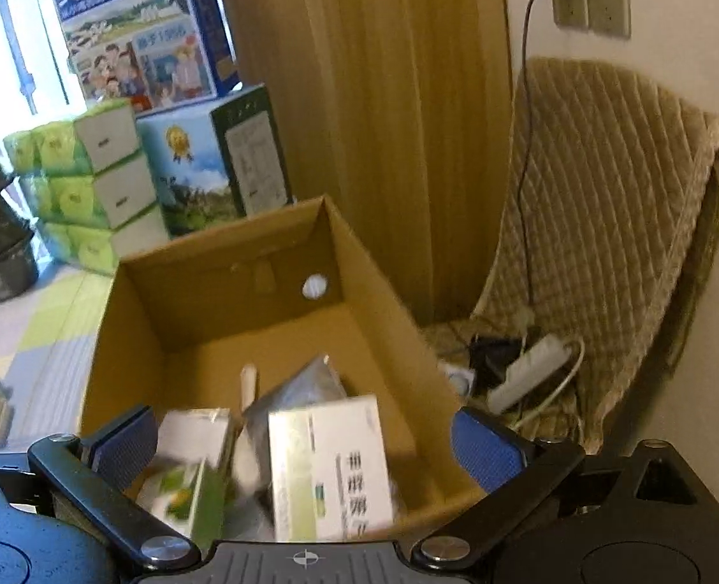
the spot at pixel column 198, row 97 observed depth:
59.5 centimeters.
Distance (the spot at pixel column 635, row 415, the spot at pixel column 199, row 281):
74.8 centimeters.
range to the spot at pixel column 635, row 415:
73.5 centimeters.
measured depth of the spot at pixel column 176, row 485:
28.8 centimeters.
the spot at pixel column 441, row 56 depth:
77.5 centimeters.
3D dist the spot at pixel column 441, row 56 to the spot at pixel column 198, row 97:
43.8 centimeters.
